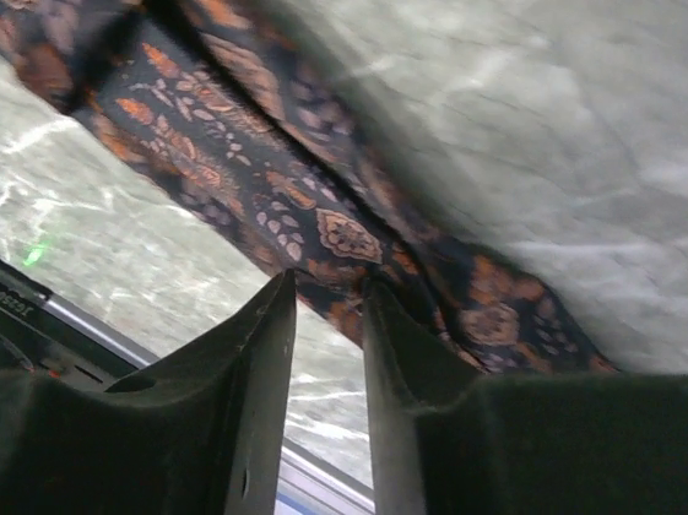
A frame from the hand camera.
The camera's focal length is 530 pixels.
What is the lateral distance, with direction, from the gripper tips to the fabric @ 134,37? Reply in plain English.
Answer:
For the fabric @ 134,37: 0.036 metres left.
What distance along the pointing axis separates the jaws from the fabric @ 134,37? Reply in plain English.
Answer:
About 0.011 metres, forward only.
